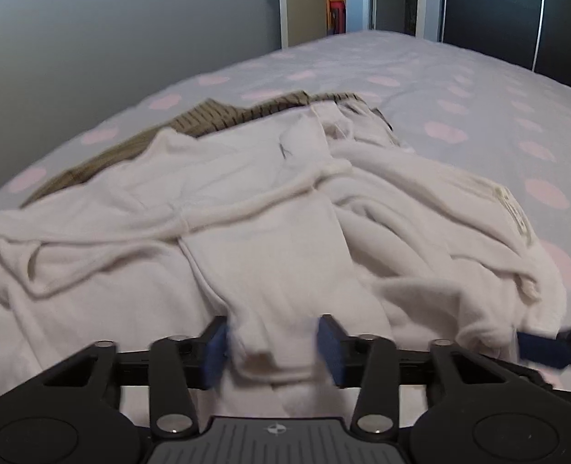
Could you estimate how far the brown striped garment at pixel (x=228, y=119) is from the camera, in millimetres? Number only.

397

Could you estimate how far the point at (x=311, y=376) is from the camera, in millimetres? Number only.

164

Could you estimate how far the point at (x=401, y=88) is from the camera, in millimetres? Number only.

641

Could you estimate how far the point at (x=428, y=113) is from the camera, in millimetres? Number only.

532

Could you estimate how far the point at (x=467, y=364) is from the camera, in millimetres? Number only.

82

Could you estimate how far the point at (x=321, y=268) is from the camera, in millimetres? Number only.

204

